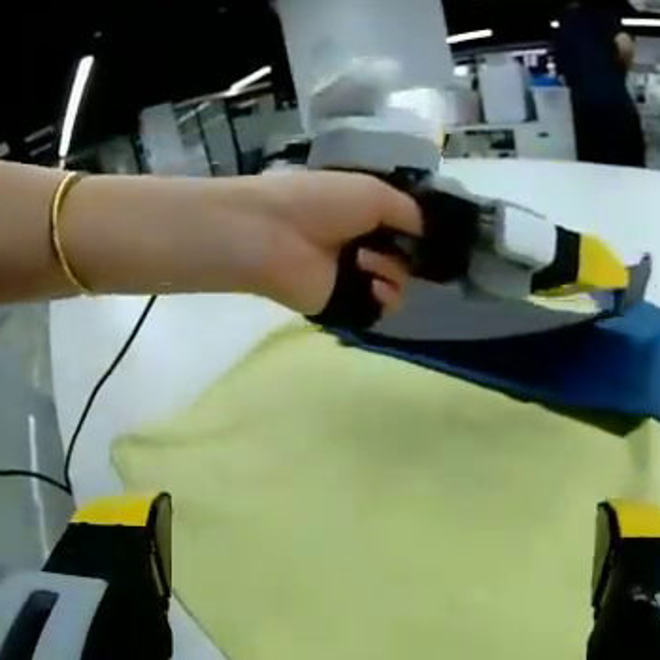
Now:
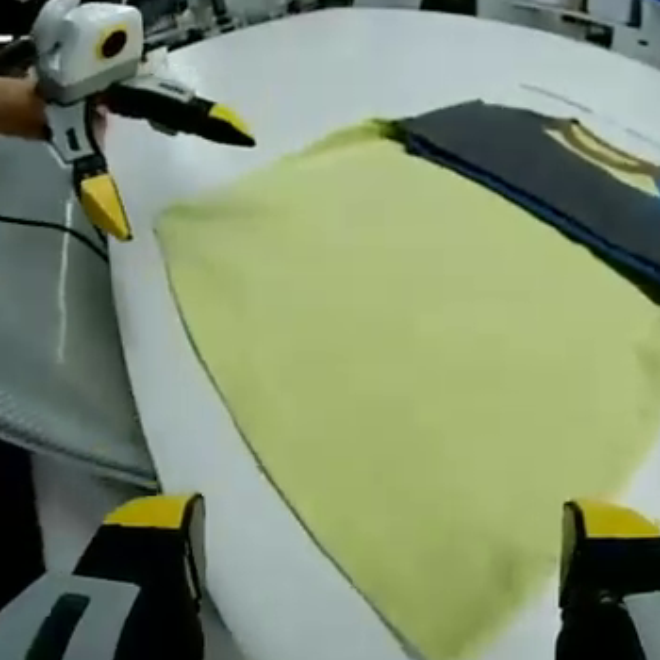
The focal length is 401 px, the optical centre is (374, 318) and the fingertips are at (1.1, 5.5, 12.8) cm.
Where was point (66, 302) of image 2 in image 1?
[42, 549]
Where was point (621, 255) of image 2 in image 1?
[573, 398]
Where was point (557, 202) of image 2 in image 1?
[498, 364]
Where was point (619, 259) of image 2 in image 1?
[572, 403]
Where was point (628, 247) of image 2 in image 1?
[578, 386]
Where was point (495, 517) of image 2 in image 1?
out of view
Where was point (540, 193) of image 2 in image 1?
[480, 359]
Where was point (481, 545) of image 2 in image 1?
out of view
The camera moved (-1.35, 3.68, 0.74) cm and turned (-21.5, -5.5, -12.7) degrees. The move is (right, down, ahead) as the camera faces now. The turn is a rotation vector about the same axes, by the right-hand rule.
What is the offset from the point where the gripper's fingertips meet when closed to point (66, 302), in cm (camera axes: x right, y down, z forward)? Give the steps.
Match in image 1: (42, 549)
Lens distortion: too large to triangulate
Depth ≈ 20.8 cm
Right of the camera ≈ -20.3 cm
Down from the camera ≈ -1.1 cm
From the fingertips = (right, down, depth) - fingertips = (-20.3, -1.1, 20.8) - (1.1, 5.5, 12.8) = (-21.4, -6.6, 8.0) cm
If I closed now, would that point be between the fingertips? no
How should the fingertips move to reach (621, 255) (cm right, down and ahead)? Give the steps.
Match in image 1: (573, 398)
Lens distortion: too large to triangulate
Depth ≈ 22.8 cm
Right of the camera ≈ 16.4 cm
Down from the camera ≈ -4.2 cm
From the fingertips = (right, down, depth) - fingertips = (16.4, -4.2, 22.8) - (1.1, 5.5, 12.8) = (15.3, -9.7, 10.0) cm
If I closed now, would that point be between the fingertips? no
